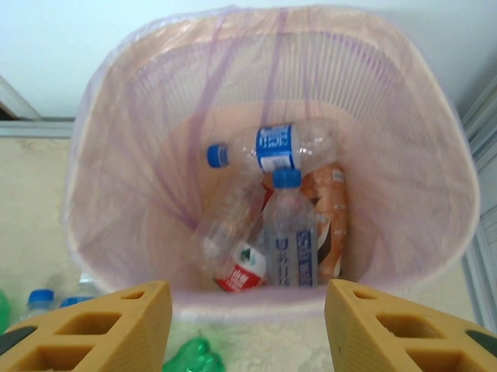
To pass between the green bottle seen at (194, 356) and the blue cap seen at (285, 177) without going around either, which side of the green bottle seen at (194, 356) should the fingers skim past, right or left?

right

Suppose the green bottle seen at (194, 356) and the blue label seen at (273, 139) swapped positions. From the camera's view, which side of the blue label seen at (273, 139) would the green bottle seen at (194, 356) sit on, right or left?

right

Reading the picture downward from its upper edge, which comes last, the blue-capped bottle seen at (290, 221) or the blue label seen at (273, 139)?

the blue-capped bottle

